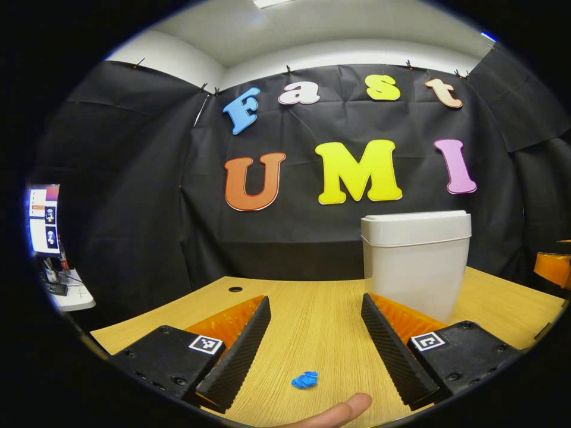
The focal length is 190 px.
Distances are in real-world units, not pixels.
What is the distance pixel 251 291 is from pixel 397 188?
71.9 centimetres

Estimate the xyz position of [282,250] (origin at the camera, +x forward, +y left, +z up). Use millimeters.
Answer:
(734, 15, -162)

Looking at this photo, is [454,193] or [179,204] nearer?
[454,193]

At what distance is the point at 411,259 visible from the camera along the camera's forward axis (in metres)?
0.224

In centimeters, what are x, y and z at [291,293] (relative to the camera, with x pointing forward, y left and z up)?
(56.7, -1.0, -29.1)

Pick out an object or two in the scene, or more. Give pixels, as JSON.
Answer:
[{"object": "blue paper", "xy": [304, 379]}]

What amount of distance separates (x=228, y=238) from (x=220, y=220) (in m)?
0.095

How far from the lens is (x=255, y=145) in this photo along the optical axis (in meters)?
0.816

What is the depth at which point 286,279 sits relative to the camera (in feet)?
2.388

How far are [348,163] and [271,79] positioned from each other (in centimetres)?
75.4

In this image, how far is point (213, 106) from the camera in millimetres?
895

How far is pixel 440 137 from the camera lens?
58.6cm

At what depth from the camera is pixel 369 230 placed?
0.264 m

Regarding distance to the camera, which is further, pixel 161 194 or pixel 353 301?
pixel 161 194

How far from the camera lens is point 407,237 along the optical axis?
22.5 centimetres

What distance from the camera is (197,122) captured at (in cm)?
90.1

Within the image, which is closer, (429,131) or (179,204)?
(429,131)

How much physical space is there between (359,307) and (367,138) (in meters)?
0.744
